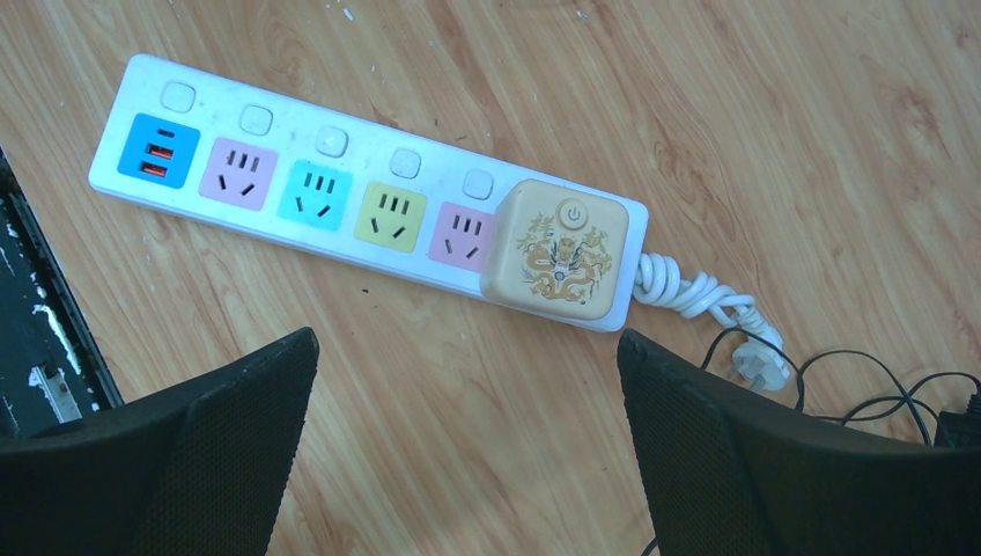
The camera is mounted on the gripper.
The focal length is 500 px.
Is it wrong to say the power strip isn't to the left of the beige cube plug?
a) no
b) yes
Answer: b)
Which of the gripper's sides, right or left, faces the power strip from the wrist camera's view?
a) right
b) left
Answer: b)
